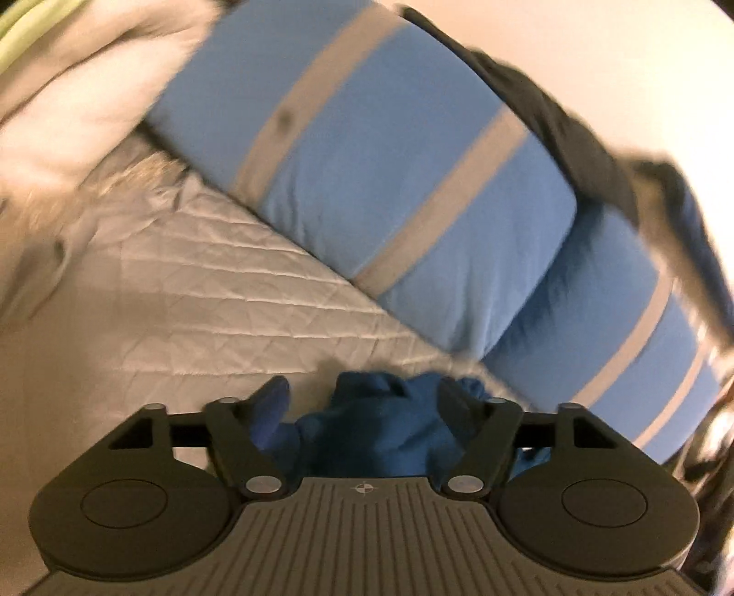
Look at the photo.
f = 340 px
The segment joining point x=363, y=409 and the dark garment at x=573, y=138 has a length of 476 millimeters.
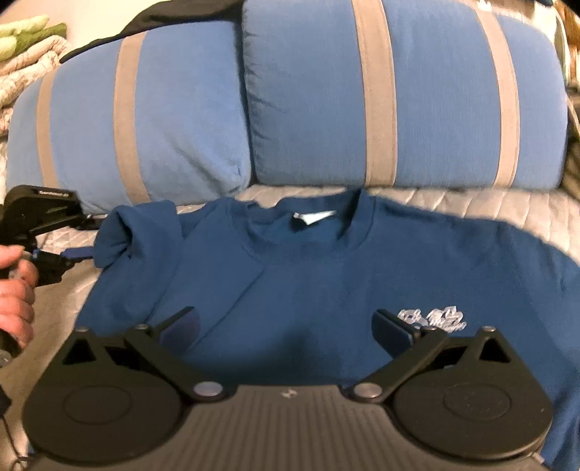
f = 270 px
The segment joining the dark blue T-shirt at x=307, y=275 and the white logo at x=431, y=318 has a length of 121 millimeters.
